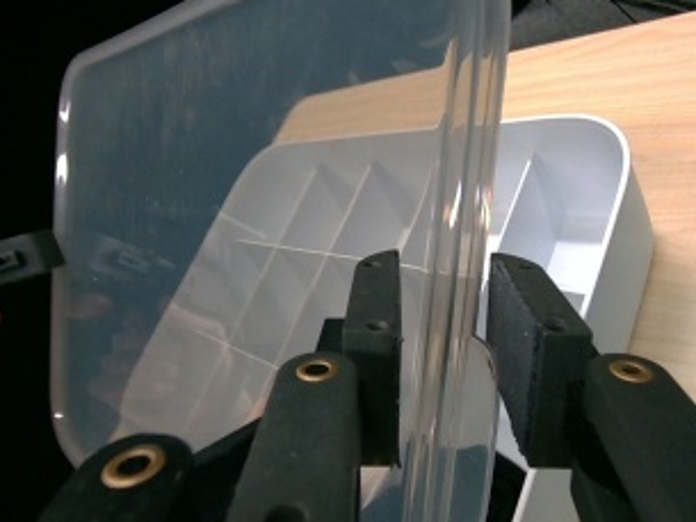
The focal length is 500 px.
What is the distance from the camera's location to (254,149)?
23.6 centimetres

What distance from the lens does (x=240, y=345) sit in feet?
0.765

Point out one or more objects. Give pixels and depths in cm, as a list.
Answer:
- lid [261,128]: 23.2 cm
- box [589,185]: 25.4 cm

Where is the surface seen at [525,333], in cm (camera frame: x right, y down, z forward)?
(2.9, 1.2, 7.8)

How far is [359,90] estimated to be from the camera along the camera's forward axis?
0.193 m

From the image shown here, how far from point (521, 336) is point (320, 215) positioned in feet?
0.450

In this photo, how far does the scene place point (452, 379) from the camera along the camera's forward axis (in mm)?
93

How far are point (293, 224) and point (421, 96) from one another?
0.255 feet

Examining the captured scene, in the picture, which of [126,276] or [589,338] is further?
[126,276]

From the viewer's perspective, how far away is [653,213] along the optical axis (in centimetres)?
25.5

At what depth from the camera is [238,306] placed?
0.783ft

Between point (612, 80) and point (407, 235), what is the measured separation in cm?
23.7

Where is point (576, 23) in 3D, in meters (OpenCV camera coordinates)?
(0.587, -0.612, 1.218)

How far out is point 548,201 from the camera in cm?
26.7

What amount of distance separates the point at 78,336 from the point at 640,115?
15.01 inches

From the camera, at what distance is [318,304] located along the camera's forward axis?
20.0cm

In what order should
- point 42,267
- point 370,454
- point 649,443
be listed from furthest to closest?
point 42,267, point 370,454, point 649,443

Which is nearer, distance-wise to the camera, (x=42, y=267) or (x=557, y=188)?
(x=557, y=188)
